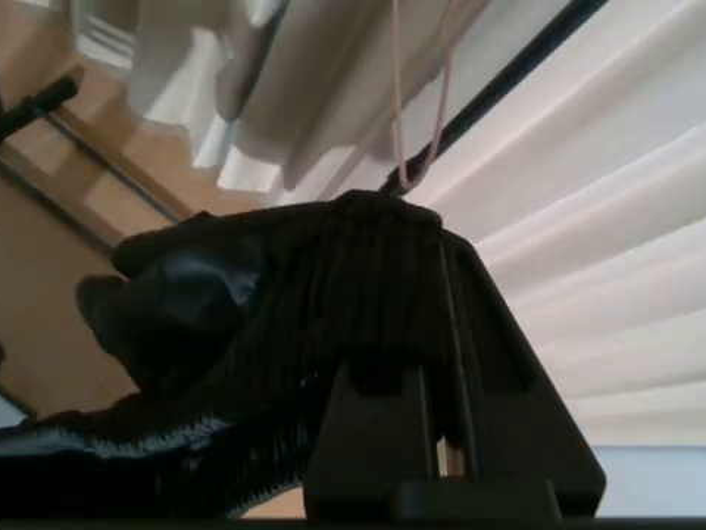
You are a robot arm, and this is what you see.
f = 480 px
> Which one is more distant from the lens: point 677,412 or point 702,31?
point 677,412
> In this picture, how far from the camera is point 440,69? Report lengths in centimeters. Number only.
78.4
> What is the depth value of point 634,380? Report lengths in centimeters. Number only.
104.7
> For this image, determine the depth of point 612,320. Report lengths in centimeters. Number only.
95.9
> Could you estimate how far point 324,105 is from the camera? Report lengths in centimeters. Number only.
97.0
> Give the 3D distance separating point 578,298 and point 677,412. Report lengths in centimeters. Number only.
40.1
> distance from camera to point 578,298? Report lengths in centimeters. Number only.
96.4
